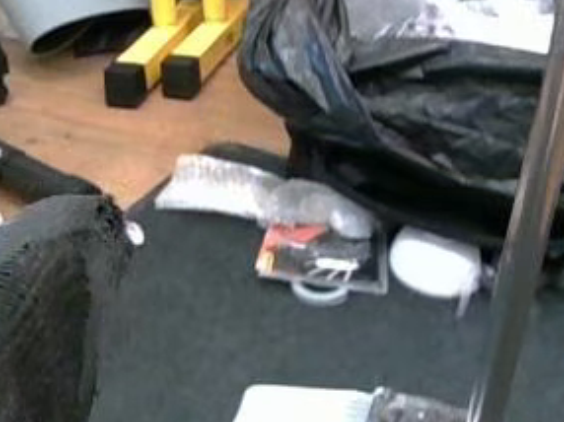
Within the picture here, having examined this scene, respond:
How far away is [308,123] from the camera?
2.683 ft

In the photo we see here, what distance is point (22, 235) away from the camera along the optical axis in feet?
0.277

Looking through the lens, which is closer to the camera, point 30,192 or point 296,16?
point 296,16

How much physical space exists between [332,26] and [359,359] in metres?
0.332

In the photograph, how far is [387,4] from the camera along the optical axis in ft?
3.143

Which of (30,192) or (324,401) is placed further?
(30,192)

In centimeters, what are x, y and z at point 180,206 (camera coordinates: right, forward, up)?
(-11.8, 94.8, 0.8)

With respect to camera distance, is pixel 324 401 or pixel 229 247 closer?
pixel 324 401

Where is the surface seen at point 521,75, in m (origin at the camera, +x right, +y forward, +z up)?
(0.231, 0.759, 0.130)

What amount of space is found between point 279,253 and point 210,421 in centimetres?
21.7

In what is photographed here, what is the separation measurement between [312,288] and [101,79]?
1.984ft

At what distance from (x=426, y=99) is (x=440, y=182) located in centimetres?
8.9

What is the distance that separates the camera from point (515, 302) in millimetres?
375

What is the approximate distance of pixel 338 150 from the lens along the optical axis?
2.760 ft

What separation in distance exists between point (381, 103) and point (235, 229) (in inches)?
9.20

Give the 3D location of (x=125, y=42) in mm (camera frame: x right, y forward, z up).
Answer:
(-267, 1346, 288)

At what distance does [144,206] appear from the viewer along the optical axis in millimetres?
976

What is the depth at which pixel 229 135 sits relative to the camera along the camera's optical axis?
111.6cm

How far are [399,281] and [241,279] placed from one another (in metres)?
0.164

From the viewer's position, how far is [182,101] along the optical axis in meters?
1.203

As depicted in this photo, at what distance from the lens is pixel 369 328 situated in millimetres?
799
